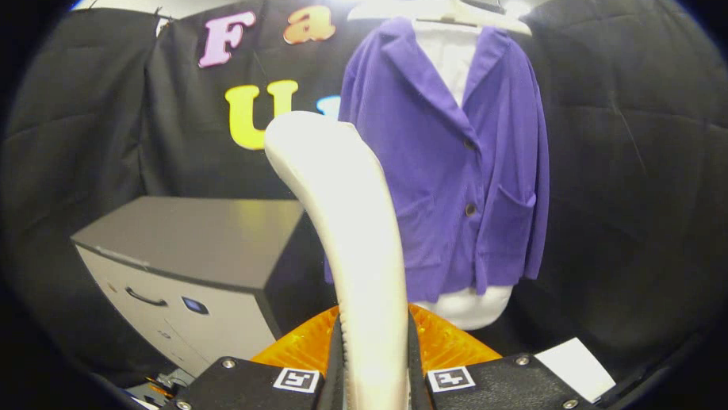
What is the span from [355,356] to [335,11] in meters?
1.059

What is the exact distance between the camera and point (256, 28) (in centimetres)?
67.5

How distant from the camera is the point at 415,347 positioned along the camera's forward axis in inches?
3.55

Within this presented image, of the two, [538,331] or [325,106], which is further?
[325,106]

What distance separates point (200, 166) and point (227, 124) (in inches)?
7.90

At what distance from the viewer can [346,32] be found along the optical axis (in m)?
0.723

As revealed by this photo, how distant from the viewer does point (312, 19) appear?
2.218 feet

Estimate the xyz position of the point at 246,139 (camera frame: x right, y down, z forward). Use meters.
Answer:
(-0.398, -0.246, 0.786)

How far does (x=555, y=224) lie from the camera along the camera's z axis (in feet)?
1.813

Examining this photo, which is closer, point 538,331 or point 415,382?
point 415,382

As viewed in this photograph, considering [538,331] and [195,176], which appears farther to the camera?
[195,176]

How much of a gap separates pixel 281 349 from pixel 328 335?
24mm

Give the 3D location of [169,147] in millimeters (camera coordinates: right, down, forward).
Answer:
(-732, -236, 749)

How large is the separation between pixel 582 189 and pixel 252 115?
0.995 meters

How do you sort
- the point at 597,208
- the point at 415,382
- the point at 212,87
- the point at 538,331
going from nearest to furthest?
1. the point at 415,382
2. the point at 597,208
3. the point at 538,331
4. the point at 212,87

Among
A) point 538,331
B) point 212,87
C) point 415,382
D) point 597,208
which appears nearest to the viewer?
point 415,382

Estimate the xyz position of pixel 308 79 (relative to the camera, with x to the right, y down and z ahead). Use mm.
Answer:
(-192, -477, 762)

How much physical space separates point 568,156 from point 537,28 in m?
0.544

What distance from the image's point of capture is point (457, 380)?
0.194 ft

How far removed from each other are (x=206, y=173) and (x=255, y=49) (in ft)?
1.764

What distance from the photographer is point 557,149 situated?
54.1 cm

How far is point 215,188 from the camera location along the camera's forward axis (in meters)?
0.819

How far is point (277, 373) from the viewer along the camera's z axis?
65 mm
